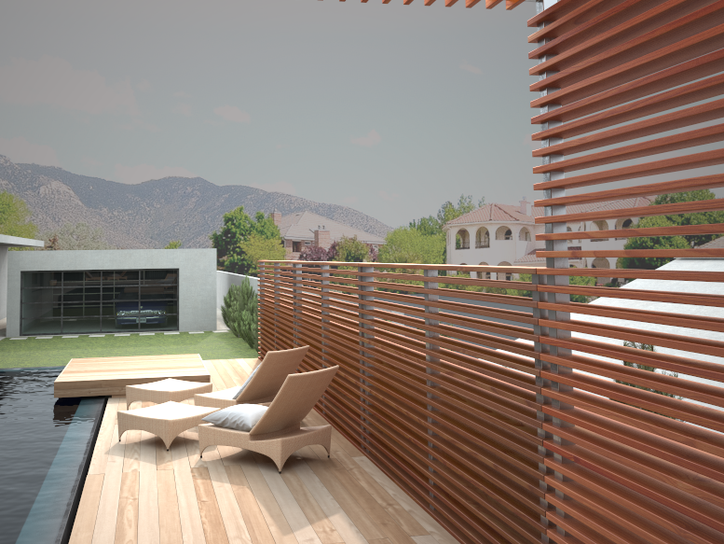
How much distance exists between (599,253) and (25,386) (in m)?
10.3

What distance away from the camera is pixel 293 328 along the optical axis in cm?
1146

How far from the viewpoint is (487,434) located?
4959 millimetres

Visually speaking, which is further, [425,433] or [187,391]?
[187,391]

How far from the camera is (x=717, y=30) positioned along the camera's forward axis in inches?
112

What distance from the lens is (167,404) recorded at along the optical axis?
28.8 ft

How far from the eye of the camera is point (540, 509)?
434 cm

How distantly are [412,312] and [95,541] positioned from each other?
2.66 metres

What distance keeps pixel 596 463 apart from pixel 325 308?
5.68 metres

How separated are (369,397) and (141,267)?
21454 millimetres

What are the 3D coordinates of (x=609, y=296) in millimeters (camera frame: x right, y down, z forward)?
(1059, 98, 3617)

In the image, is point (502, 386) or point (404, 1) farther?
point (502, 386)

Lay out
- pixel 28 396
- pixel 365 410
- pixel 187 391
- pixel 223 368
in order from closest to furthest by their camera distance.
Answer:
1. pixel 365 410
2. pixel 187 391
3. pixel 28 396
4. pixel 223 368

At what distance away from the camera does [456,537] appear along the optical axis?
5526 millimetres

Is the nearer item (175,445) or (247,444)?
(247,444)

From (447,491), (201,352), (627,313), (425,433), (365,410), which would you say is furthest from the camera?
(201,352)

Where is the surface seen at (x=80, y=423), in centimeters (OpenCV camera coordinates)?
(-314, 168, 929)

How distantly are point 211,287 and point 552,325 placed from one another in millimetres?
24858

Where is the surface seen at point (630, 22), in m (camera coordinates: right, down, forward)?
(1.10, -1.02, 3.35)

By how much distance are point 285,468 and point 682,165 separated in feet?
16.4

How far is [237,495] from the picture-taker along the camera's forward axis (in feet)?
21.3

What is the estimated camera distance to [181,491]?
6.61m

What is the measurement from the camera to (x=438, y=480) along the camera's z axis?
5.84m
